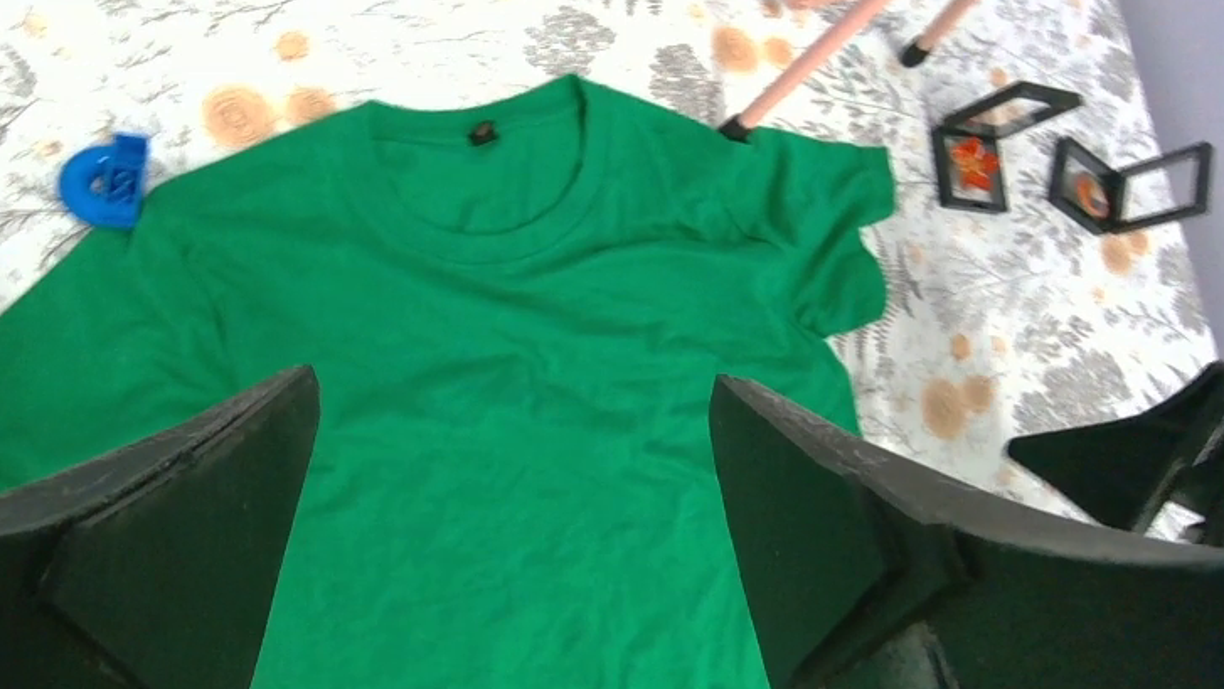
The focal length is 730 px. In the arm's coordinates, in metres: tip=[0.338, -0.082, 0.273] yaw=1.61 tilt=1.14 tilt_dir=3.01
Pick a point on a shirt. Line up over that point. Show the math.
Shirt: pixel (521, 278)
Spot straight below the gripper: (346, 445)
Offset right in the image ~ 0.098 m
Offset up in the image ~ 0.101 m
Image right, in the arm's axes = (cos(yaw), sin(yaw)) = (cos(1.61), sin(1.61)) = (-0.039, 0.999)
Image up, in the arm's axes = (-sin(yaw), cos(yaw)) = (-0.999, -0.039)
Move = offset right * image right + offset up * image up = 0.098 * (-0.039, 0.999) + 0.101 * (-0.999, -0.039) = (-0.105, 0.094) m
Goal = tip + move = (0.338, -0.082) + (-0.105, 0.094) = (0.233, 0.012) m
Length of the move = sqrt((-0.105)**2 + 0.094**2) = 0.141 m
Lined up before moving (within 0.02 m)? 0.141 >= 0.02, so no
